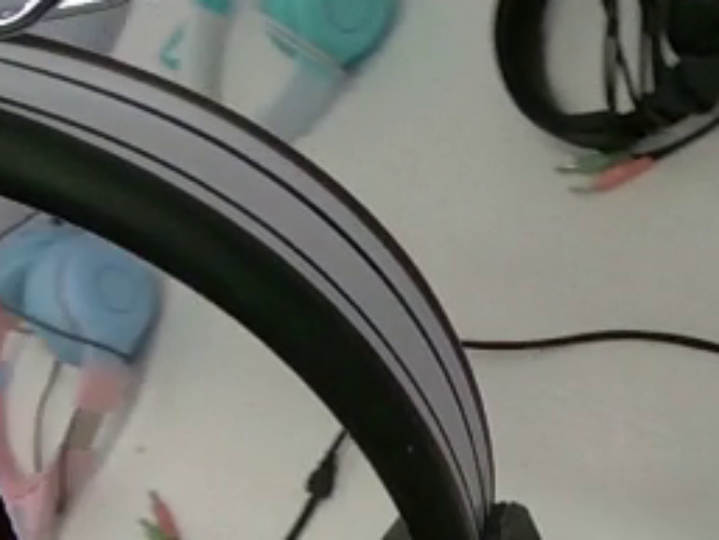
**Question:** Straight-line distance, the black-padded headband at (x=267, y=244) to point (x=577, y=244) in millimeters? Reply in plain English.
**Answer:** Looks like 496 mm.

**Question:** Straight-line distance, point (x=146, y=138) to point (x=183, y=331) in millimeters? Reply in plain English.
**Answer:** Looks like 687 mm.

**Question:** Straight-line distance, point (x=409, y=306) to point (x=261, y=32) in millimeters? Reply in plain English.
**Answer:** Looks like 741 mm.

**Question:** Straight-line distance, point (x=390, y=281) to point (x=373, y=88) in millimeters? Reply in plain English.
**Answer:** Looks like 634 mm.

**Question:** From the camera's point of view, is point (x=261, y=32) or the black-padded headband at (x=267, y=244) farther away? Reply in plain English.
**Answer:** Point (x=261, y=32) is further.

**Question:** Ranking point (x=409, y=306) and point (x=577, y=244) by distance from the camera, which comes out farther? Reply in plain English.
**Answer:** Point (x=577, y=244) is deeper.

